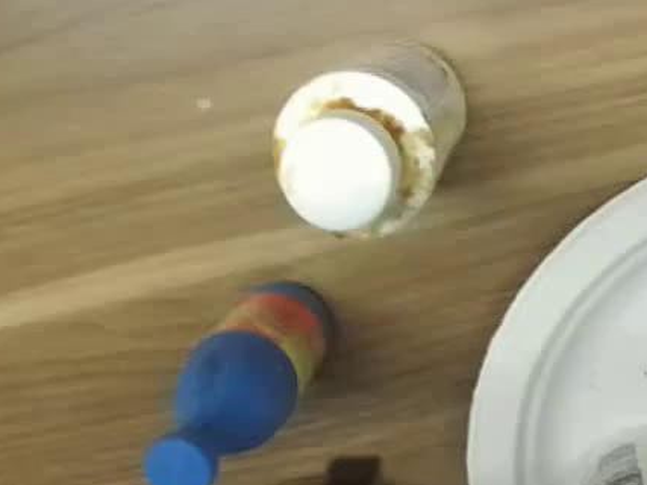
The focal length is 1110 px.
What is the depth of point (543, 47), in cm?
33.4
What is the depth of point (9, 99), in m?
0.357
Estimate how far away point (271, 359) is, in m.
0.313
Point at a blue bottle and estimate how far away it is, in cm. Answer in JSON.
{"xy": [249, 370], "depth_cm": 30.4}
